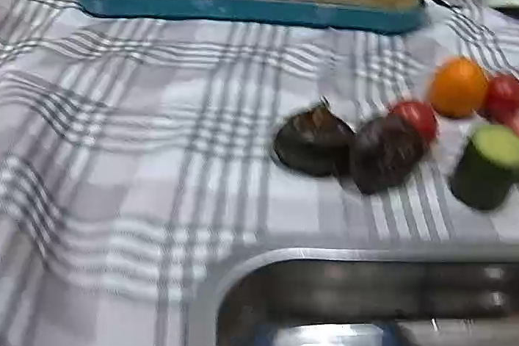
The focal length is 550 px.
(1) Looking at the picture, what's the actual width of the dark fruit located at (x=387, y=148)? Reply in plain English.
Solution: About 1.5 inches, judging by the image.
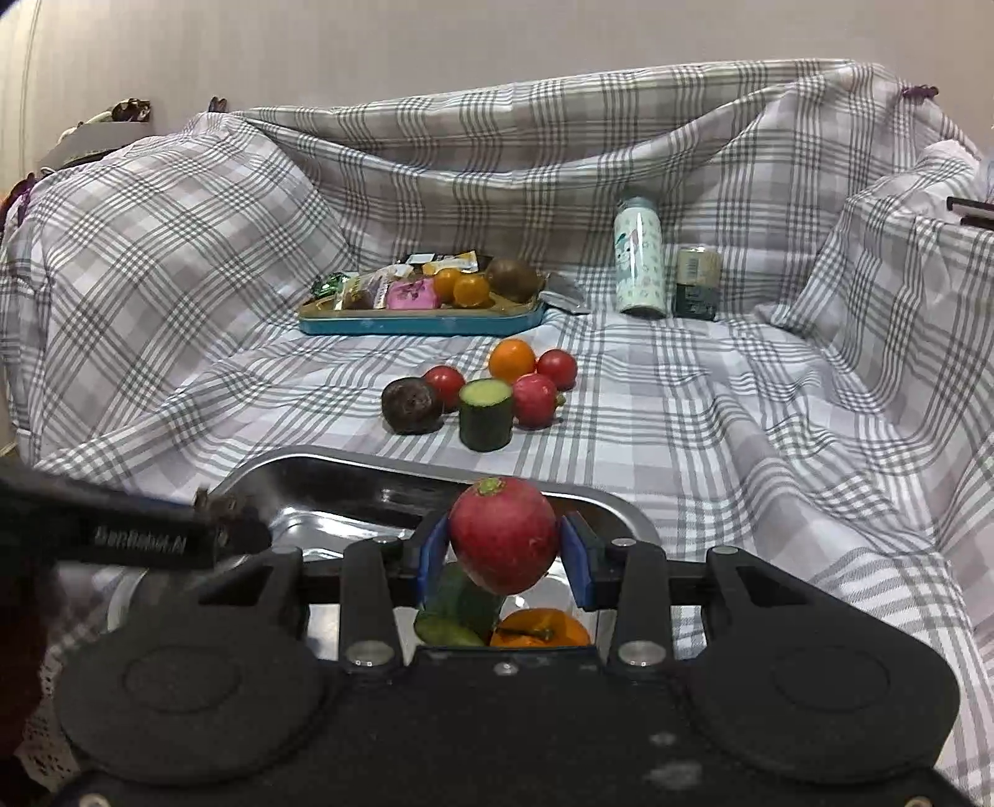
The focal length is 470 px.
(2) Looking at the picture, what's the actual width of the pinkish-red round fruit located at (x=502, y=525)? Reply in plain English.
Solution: About 1.3 inches, judging by the image.
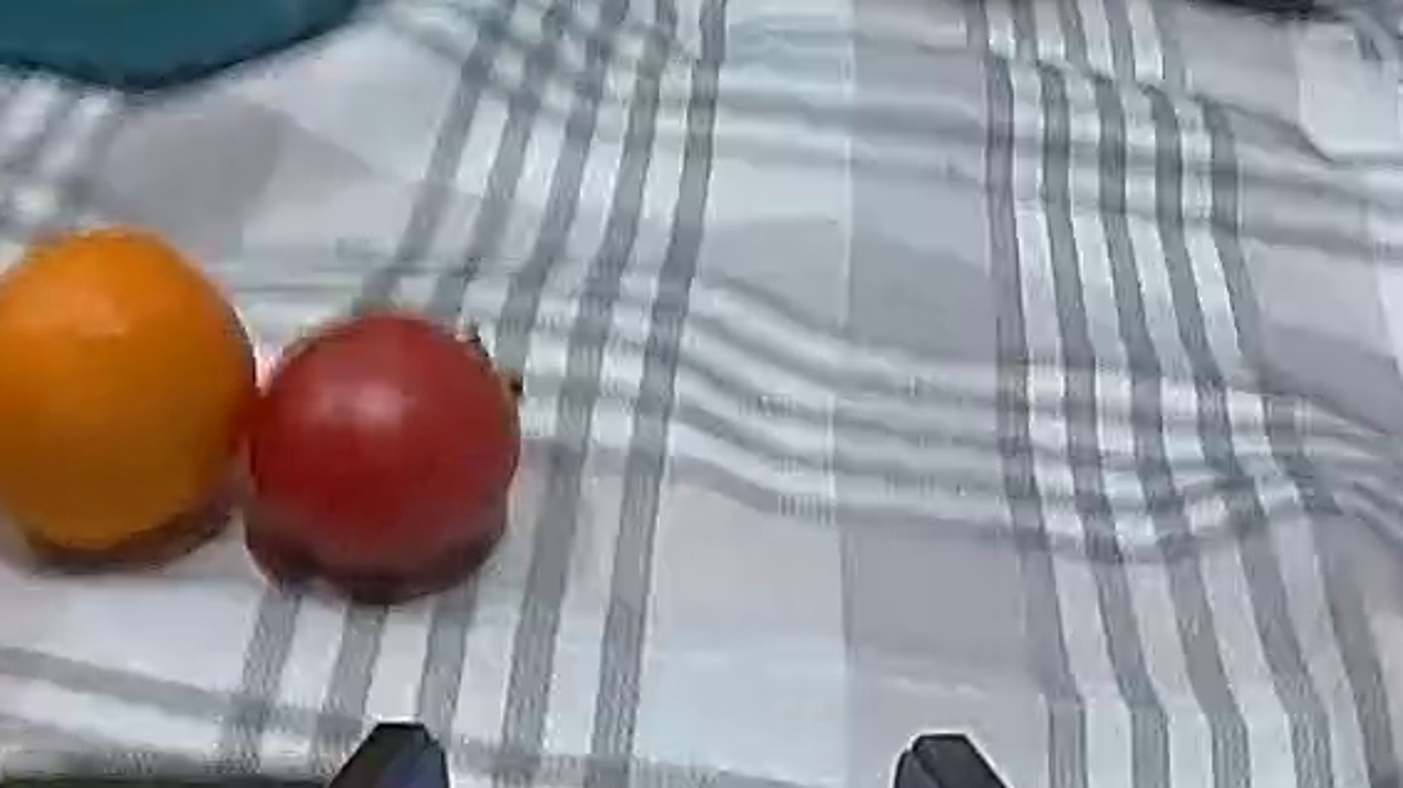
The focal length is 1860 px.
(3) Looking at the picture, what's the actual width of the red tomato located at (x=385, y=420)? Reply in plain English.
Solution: About 1.3 inches, judging by the image.
